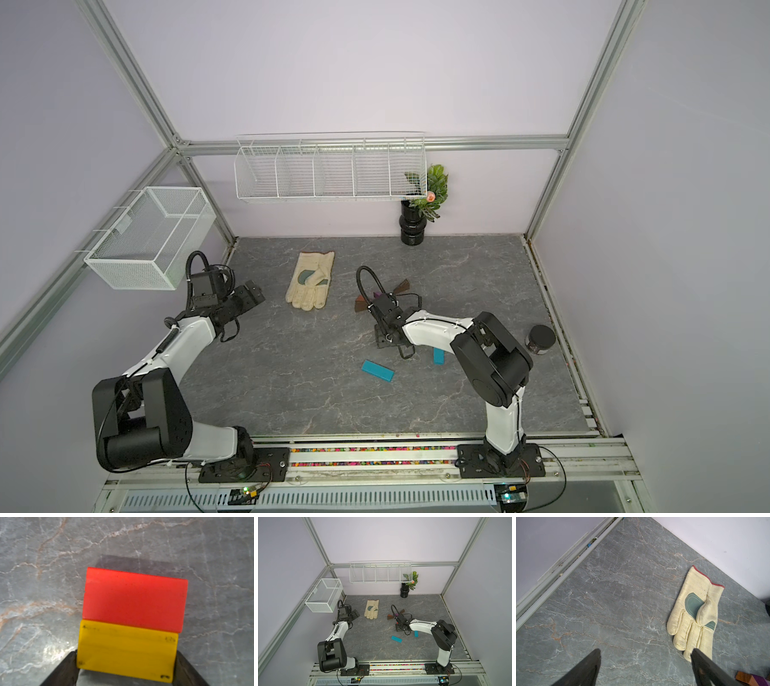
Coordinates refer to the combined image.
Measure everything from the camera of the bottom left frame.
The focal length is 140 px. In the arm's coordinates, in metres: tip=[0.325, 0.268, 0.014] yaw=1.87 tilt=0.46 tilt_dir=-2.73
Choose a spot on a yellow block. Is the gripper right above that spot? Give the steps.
Yellow block: pixel (126, 649)
Spot straight below the gripper: (123, 661)
Error right in the picture ~ 0.003 m
Error up in the picture ~ 0.014 m
Picture right, in the arm's axes = (cos(yaw), sin(yaw)) = (cos(1.87), sin(1.87)) = (-0.295, 0.956)
Picture up, in the arm's axes = (-sin(yaw), cos(yaw)) = (-0.956, -0.295)
Move = error right * picture right + error up * picture up = 0.003 * (-0.295, 0.956) + 0.014 * (-0.956, -0.295) = (-0.014, -0.001) m
New position = tip + move = (0.325, 0.268) + (-0.014, -0.001) = (0.311, 0.267) m
Distance to move = sqrt((-0.014)**2 + (-0.001)**2) = 0.014 m
Lined up (within 0.02 m)? 0.014 < 0.02, so yes
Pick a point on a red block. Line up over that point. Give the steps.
Red block: pixel (135, 599)
Spot straight below the gripper: (123, 661)
Error right in the picture ~ 0.009 m
Error up in the picture ~ 0.041 m
Picture right, in the arm's axes = (cos(yaw), sin(yaw)) = (cos(1.87), sin(1.87)) = (-0.295, 0.956)
Picture up, in the arm's axes = (-sin(yaw), cos(yaw)) = (-0.956, -0.295)
Move = error right * picture right + error up * picture up = 0.009 * (-0.295, 0.956) + 0.041 * (-0.956, -0.295) = (-0.042, -0.003) m
New position = tip + move = (0.325, 0.268) + (-0.042, -0.003) = (0.283, 0.265) m
Distance to move = sqrt((-0.042)**2 + (-0.003)**2) = 0.042 m
Lined up before the move (within 0.02 m)? 0.042 >= 0.02, so no
